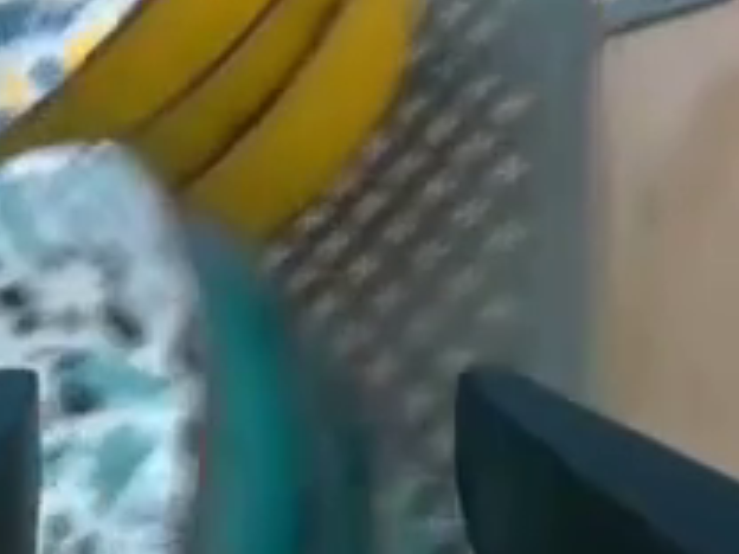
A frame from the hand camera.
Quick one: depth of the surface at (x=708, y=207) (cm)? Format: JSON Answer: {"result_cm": 37.0}
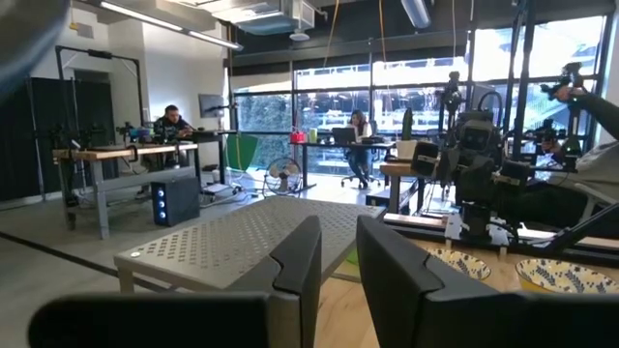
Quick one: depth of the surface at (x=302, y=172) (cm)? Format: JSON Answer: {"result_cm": 474.1}
